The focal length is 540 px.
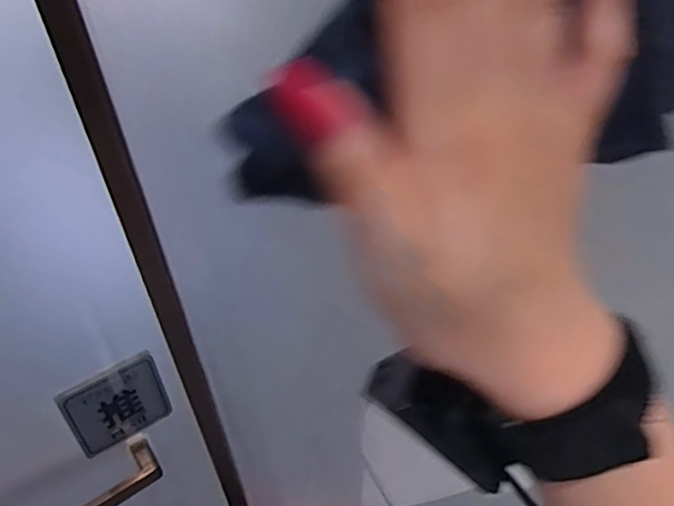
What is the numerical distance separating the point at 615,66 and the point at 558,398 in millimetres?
107

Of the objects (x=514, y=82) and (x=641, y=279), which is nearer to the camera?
(x=514, y=82)

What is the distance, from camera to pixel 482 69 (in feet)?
0.493

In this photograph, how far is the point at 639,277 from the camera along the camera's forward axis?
721 mm

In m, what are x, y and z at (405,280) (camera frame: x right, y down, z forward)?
(0.021, 0.008, 0.162)

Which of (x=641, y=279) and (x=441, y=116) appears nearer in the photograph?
(x=441, y=116)

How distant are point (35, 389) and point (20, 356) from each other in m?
0.050

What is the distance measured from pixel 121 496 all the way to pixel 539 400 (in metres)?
0.534

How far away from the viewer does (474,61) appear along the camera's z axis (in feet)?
0.489

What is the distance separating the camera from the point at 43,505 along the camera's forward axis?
58.7 cm

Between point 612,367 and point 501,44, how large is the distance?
0.107 m

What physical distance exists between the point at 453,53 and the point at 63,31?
113 millimetres

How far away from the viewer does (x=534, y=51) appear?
158 millimetres

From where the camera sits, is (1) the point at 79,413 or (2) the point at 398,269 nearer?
(2) the point at 398,269

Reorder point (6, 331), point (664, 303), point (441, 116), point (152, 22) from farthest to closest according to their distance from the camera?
point (664, 303)
point (6, 331)
point (152, 22)
point (441, 116)

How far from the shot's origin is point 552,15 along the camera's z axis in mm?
160

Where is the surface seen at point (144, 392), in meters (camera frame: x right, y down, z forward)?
(-0.210, 0.152, 0.583)

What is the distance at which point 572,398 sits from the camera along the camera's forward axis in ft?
0.567

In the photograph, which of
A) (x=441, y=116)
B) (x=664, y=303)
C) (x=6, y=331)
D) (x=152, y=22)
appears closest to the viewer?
(x=441, y=116)

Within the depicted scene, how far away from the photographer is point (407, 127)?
150mm

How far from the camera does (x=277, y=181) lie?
16.5 cm

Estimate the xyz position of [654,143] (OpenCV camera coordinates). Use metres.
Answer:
(0.114, -0.039, 0.197)
